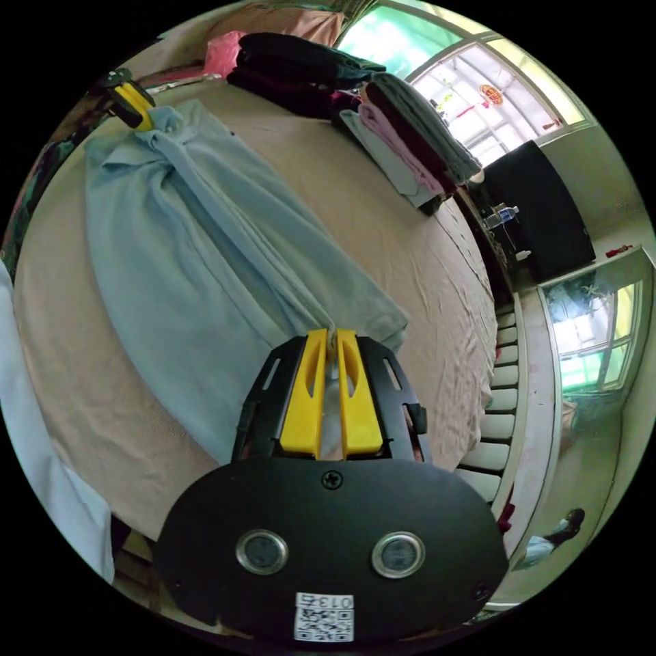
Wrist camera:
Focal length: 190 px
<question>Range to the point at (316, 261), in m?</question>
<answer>0.202 metres</answer>
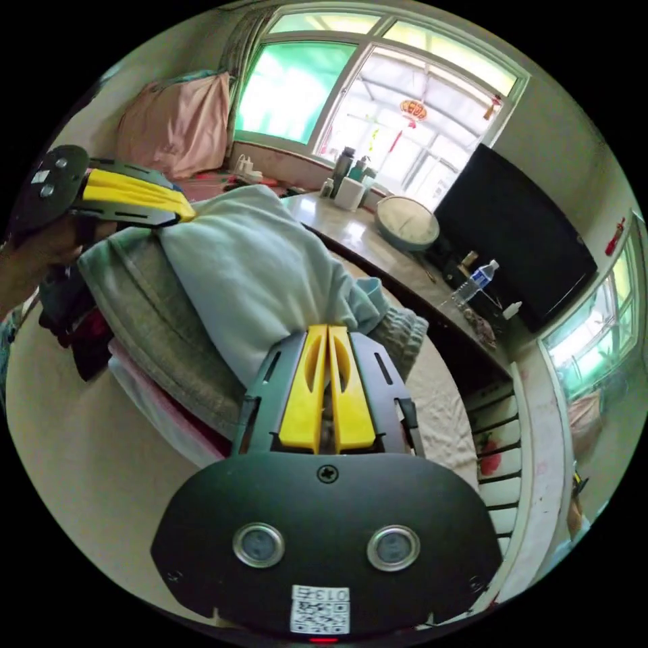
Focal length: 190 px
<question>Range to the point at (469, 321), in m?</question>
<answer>0.667 metres</answer>
